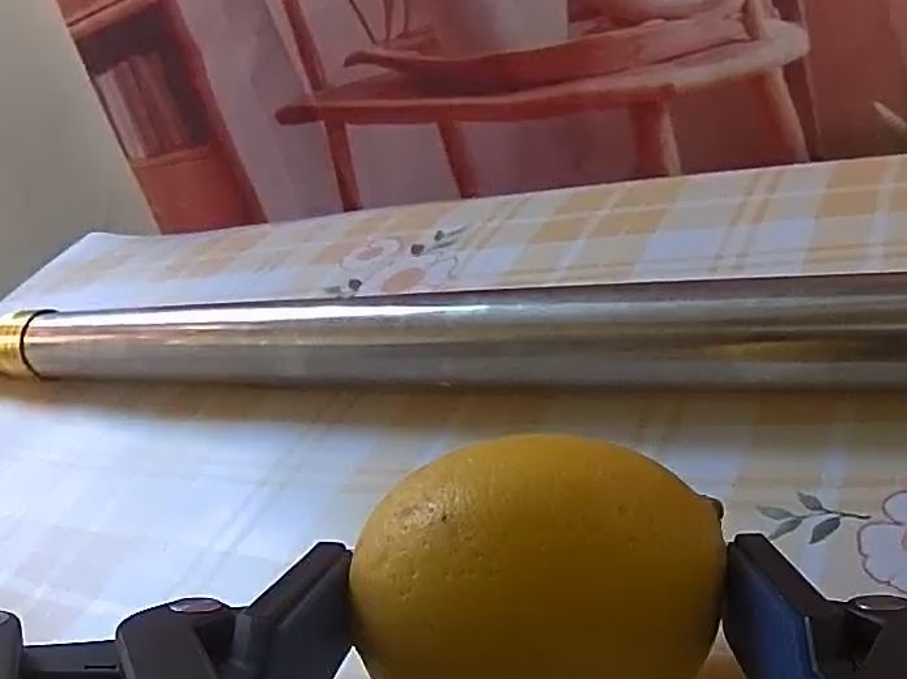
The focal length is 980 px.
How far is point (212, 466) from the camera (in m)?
0.28
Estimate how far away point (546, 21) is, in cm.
67.0
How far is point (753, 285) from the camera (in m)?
0.22
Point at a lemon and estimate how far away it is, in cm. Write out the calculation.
Pixel: (536, 586)
Edge pixels: (352, 603), (718, 603)
Size in the image = 718 − 352 = 366 px
Real size ≈ 4.7 cm
Distance = focal length × real size ÷ size in the image = 980 × 4.7 ÷ 366 = 12.6 cm
